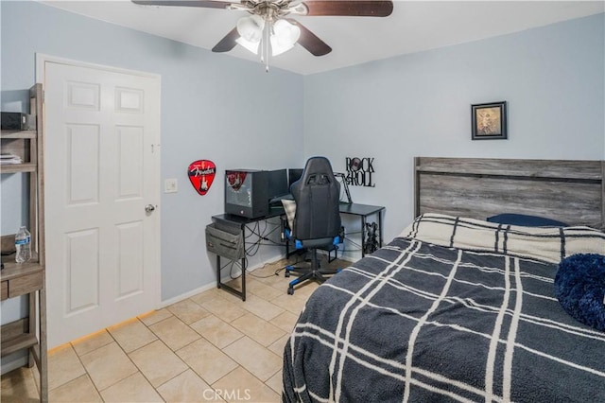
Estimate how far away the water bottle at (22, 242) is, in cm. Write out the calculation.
Edge pixels: (23, 226), (23, 262)
Real size ≈ 21.0 cm
Size in pixels = 262 - 226 = 36 px
Focal length ≈ 310 px
Depth = focal length × real size / size in pixels = 310 × 21.0 / 36 = 180.8 cm
